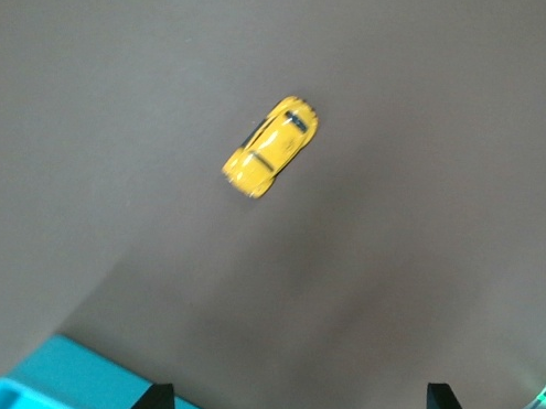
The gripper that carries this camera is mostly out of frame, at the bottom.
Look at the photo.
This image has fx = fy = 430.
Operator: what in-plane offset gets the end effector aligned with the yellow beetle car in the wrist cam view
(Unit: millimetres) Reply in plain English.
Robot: Shift 25 mm left and 135 mm up.
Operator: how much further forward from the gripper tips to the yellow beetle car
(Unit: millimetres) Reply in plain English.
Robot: It's 230 mm.
